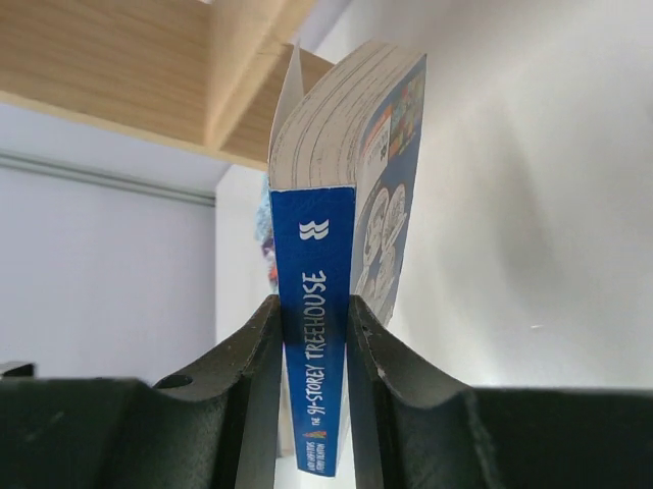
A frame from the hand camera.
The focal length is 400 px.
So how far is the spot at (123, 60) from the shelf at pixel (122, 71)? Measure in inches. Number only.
0.5
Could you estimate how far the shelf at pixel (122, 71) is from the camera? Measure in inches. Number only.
13.8
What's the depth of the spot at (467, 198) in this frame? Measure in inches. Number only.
14.8
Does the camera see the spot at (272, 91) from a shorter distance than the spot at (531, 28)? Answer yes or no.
No.
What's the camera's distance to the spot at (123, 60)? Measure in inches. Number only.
14.0
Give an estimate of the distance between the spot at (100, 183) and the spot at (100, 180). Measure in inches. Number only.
0.3
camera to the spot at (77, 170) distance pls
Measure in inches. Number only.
35.5
